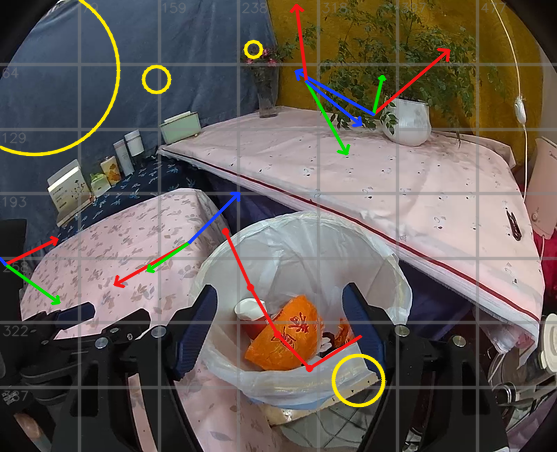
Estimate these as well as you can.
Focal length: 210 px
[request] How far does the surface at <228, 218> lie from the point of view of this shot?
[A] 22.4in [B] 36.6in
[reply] B
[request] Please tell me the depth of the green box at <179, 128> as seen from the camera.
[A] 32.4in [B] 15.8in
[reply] A
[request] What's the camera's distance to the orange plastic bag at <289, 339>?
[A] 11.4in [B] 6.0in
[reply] A
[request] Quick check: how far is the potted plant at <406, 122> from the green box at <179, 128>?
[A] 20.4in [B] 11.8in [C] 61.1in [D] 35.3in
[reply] D
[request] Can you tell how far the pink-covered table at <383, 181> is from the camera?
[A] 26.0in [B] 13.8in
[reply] B
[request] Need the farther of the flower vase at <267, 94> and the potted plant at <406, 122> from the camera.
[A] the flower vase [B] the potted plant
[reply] A
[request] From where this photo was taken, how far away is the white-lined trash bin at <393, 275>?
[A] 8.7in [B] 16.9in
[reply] A
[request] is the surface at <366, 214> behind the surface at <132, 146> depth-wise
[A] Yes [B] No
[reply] B
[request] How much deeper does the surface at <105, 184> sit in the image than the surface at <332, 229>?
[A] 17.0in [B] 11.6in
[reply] A
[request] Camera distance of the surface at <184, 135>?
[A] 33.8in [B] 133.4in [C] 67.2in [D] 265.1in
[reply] A
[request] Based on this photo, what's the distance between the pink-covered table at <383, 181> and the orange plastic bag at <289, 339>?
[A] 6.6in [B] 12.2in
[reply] B
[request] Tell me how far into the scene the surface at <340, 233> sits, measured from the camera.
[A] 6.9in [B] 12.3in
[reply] B
